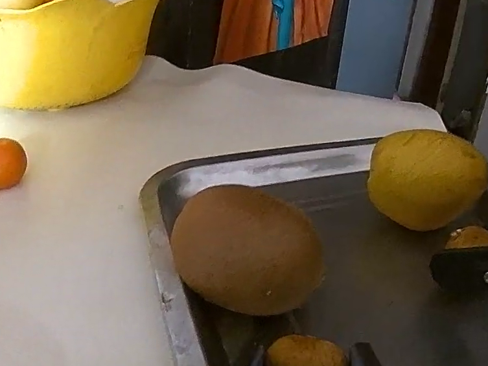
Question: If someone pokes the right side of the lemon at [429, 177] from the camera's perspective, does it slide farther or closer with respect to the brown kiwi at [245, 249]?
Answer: closer

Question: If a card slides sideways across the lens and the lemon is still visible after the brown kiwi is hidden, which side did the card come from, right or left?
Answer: left

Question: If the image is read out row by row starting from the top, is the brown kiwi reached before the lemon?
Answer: no

